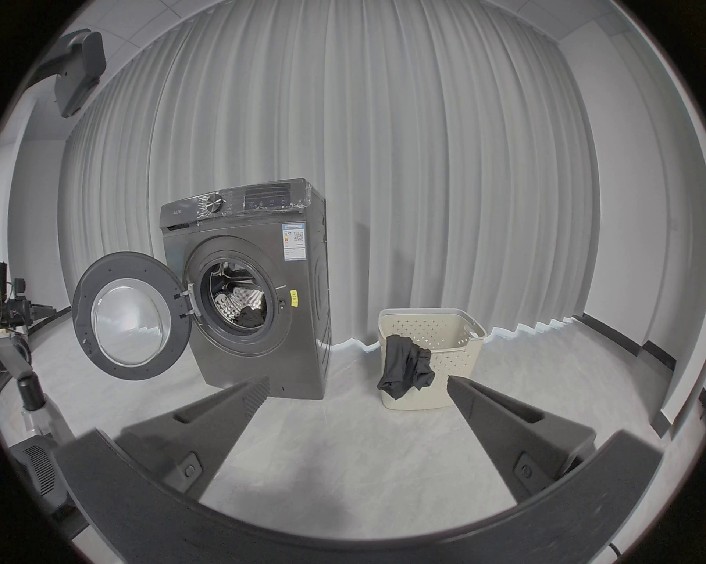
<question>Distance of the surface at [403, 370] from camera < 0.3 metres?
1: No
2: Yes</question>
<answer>1</answer>
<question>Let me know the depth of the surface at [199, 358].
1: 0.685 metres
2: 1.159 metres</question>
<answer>1</answer>
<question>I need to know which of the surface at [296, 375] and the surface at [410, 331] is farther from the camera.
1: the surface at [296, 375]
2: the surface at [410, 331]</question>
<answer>2</answer>
